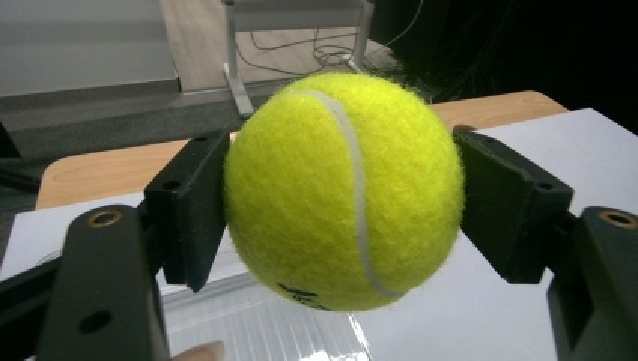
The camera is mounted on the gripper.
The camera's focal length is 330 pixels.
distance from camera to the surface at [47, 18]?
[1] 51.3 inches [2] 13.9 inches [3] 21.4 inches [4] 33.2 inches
1
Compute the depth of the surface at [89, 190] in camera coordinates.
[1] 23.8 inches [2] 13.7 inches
2
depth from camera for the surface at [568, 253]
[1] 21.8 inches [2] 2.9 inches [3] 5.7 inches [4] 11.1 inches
2
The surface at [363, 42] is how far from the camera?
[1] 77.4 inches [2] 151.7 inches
1
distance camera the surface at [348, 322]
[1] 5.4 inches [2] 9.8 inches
2
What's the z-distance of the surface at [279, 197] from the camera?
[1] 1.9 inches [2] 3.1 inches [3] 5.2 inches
2
